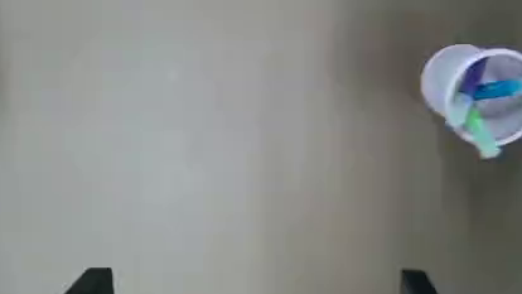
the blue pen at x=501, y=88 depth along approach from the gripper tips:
311 mm
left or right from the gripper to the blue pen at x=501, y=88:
Right
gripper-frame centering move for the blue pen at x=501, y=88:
204 mm right / 39 mm up
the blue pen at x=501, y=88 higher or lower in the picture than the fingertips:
Higher
